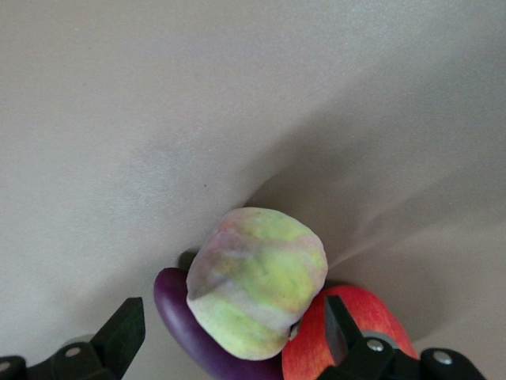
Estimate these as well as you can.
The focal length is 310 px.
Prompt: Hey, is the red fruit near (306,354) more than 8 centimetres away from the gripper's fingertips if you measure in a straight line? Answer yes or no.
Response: No.

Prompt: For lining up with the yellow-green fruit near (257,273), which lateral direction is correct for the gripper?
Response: Right.

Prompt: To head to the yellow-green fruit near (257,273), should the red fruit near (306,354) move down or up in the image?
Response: Up.

